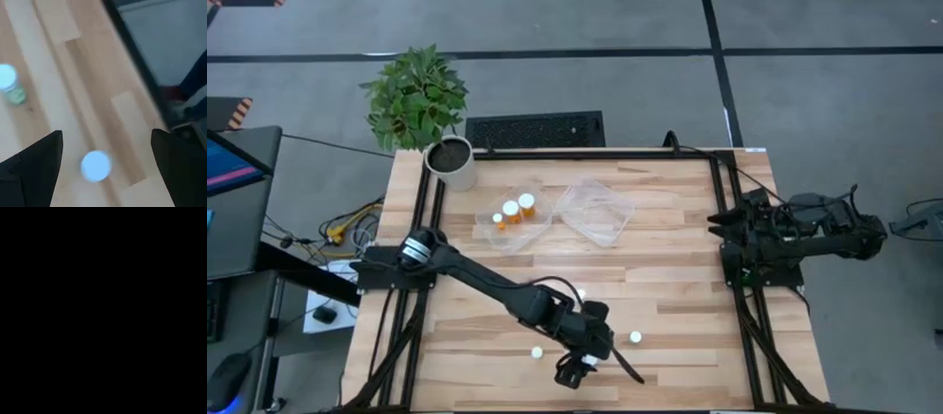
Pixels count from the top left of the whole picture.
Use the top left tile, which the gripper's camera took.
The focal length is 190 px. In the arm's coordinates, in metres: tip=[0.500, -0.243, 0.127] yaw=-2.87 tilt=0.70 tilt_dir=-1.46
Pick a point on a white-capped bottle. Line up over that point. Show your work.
White-capped bottle: pixel (96, 165)
Where the gripper would land: (91, 149)
Gap right in the picture ~ 0.004 m
Gap up in the picture ~ -0.014 m
Picture right, in the arm's axes = (cos(yaw), sin(yaw)) = (cos(-2.87), sin(-2.87)) = (-0.963, -0.268)
Picture up, in the arm's axes = (-sin(yaw), cos(yaw)) = (0.268, -0.963)
Move = gap right * picture right + gap up * picture up = 0.004 * (-0.963, -0.268) + (-0.014) * (0.268, -0.963) = (-0.008, 0.012) m
Goal = tip + move = (0.500, -0.243) + (-0.008, 0.012) = (0.492, -0.231) m
Distance to move = sqrt((-0.008)**2 + 0.012**2) = 0.014 m
Already lined up (within 0.02 m)? 0.014 < 0.02, so yes
